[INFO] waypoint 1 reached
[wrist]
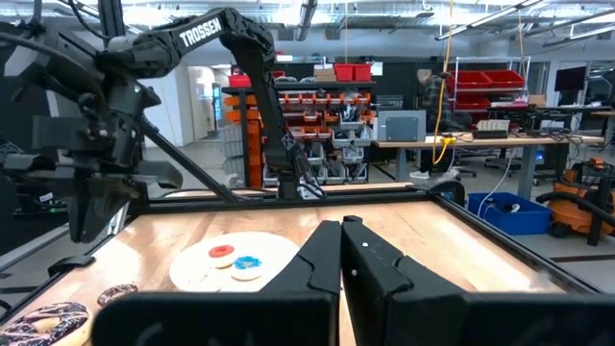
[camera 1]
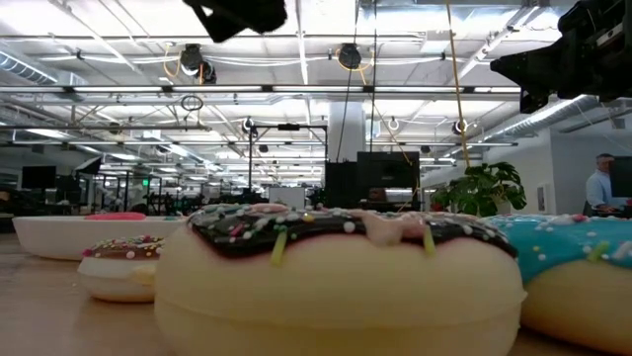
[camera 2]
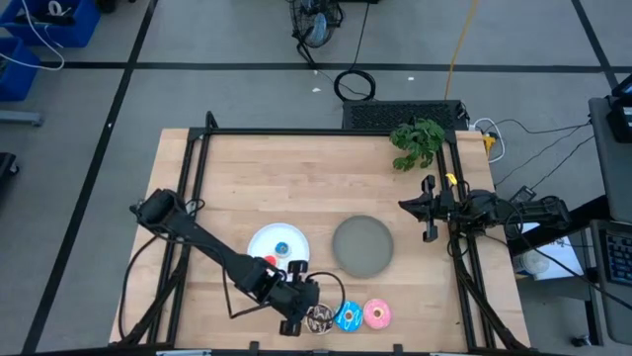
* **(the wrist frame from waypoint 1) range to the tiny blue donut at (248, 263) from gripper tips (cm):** 39.5
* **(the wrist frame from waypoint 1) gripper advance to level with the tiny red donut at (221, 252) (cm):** 33.1
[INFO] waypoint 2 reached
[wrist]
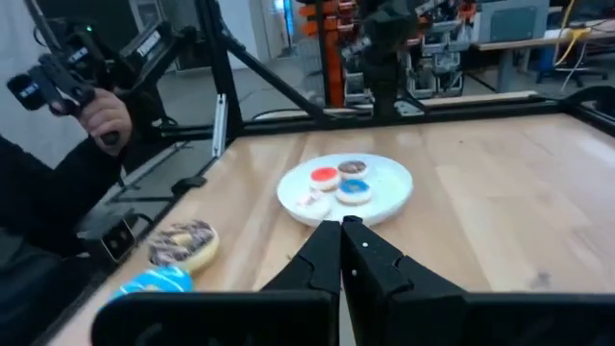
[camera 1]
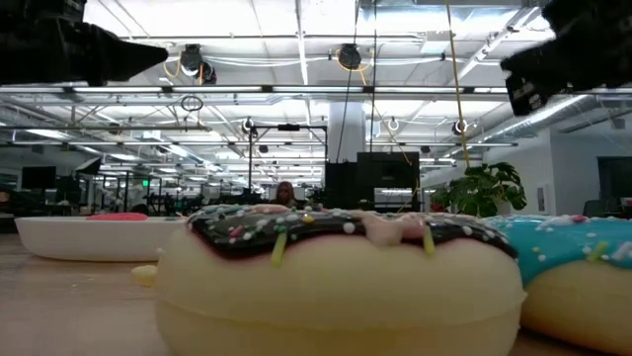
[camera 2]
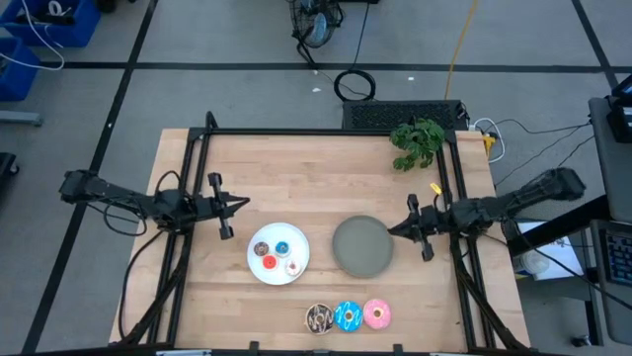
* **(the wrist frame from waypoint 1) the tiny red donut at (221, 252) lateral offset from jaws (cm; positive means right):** -15.3
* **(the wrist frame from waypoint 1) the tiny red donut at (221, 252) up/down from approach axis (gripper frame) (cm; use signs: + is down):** 24.0
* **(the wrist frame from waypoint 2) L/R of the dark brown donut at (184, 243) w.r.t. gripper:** left
